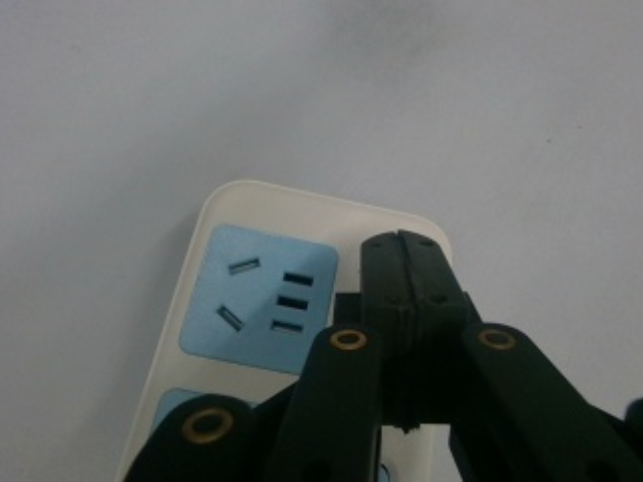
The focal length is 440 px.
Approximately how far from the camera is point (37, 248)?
0.144 meters

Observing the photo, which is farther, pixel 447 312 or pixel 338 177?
pixel 338 177

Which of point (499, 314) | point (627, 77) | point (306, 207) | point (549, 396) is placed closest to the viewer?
point (549, 396)

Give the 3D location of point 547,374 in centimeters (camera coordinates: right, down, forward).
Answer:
(3.2, 1.9, 5.9)

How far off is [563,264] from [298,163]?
10.3 cm

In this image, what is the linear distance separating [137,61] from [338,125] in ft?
0.258

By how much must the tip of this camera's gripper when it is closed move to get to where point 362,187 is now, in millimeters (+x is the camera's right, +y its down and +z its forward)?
(-4, -27, 44)

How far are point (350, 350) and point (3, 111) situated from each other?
0.518ft

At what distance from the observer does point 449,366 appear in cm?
7.2

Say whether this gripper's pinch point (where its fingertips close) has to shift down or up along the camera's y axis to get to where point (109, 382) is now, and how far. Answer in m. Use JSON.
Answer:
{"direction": "down", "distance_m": 0.034}

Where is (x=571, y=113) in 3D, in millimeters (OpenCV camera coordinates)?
(103, -53, 172)

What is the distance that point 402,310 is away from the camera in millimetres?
76

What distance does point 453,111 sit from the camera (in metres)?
0.169

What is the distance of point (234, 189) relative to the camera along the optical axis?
12.1 cm

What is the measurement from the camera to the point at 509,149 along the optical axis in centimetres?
16.5

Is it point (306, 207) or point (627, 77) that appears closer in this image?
point (306, 207)

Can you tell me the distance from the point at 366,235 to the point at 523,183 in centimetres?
8.0

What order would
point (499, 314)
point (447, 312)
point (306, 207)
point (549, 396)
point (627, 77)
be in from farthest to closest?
point (627, 77)
point (499, 314)
point (306, 207)
point (447, 312)
point (549, 396)

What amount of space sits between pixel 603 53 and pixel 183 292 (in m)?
0.199

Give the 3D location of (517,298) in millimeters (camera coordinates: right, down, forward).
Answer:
(68, 20, 147)

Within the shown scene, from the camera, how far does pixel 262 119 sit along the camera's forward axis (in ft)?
0.534

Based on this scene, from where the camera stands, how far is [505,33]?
7.20 inches

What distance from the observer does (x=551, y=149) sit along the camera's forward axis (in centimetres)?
16.6

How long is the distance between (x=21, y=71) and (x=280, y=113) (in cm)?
9.3

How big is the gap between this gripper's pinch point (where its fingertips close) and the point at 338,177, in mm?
56

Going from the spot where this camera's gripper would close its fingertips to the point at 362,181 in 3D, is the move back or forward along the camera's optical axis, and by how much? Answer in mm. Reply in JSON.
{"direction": "forward", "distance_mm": 45}
